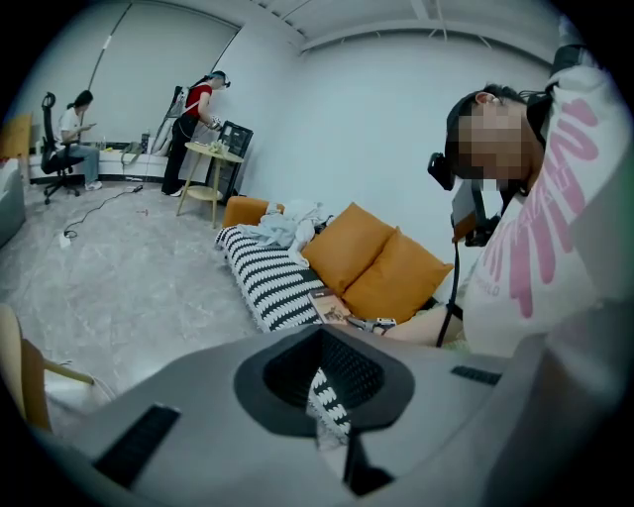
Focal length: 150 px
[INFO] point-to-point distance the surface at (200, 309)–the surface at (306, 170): 132 centimetres
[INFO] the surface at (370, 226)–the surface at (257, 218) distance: 70 centimetres
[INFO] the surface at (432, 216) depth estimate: 69 centimetres
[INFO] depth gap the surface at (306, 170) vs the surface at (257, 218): 33 centimetres
